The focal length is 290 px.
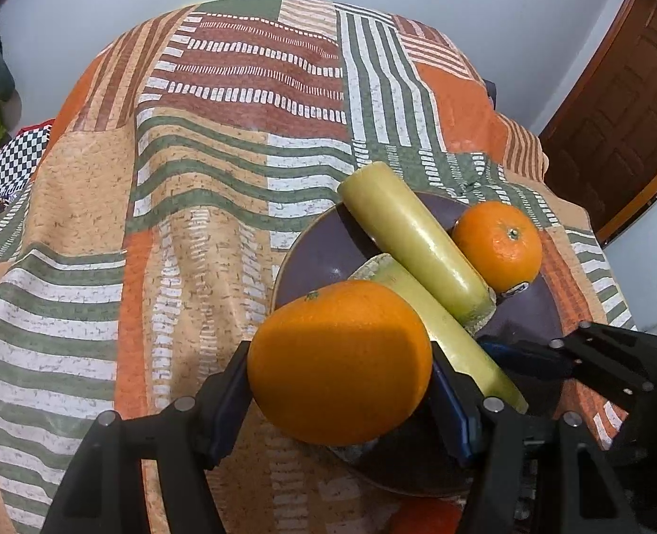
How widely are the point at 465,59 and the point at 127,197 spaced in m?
0.550

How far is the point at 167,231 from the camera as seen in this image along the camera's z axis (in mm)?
151

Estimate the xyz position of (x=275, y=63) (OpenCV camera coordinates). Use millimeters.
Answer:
(-55, -201, 233)

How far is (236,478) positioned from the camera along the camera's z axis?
10.4 centimetres

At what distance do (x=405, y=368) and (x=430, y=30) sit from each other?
0.594 metres

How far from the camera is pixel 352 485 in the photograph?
10.9 centimetres

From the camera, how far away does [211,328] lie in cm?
13.6

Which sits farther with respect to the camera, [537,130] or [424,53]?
[537,130]

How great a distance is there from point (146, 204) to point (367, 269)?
0.493 feet

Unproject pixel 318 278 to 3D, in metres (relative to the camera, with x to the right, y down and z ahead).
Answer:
(-0.006, 0.006, 0.156)

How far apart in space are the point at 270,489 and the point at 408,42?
536mm

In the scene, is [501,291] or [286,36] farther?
[286,36]

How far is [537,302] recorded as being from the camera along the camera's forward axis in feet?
0.555

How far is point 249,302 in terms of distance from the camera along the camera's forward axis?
0.137 metres

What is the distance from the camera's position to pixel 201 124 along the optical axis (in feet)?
0.601

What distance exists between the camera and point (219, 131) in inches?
7.58

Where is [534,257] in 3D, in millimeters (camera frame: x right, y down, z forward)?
(127, -7, 147)

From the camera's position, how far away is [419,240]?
14.8 centimetres

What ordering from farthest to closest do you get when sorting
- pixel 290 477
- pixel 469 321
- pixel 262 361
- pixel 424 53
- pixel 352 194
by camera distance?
1. pixel 424 53
2. pixel 352 194
3. pixel 469 321
4. pixel 290 477
5. pixel 262 361

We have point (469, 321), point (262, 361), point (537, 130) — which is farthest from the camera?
point (537, 130)

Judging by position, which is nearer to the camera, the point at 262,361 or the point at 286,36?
the point at 262,361

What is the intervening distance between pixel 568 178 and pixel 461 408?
215.8 centimetres

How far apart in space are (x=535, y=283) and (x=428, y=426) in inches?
5.25
